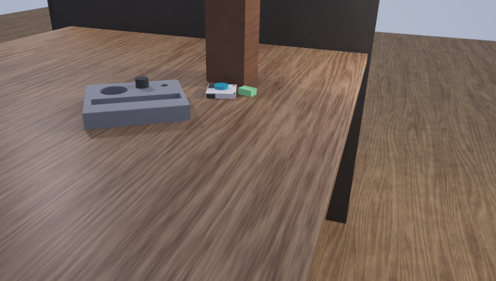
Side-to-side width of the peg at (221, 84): 3.1 centimeters
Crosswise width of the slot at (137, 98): 2.9 centimeters
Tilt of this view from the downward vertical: 65°
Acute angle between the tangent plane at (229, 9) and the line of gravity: 0°
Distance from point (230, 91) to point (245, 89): 3.1 centimeters
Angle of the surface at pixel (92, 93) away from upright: 90°
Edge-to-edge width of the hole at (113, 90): 5.2 centimeters
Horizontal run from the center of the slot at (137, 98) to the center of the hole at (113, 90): 7.1 centimeters
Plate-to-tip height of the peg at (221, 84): 0.7 centimeters
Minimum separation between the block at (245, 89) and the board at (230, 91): 0.5 centimeters
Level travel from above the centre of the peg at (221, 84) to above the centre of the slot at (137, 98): 19.7 centimeters
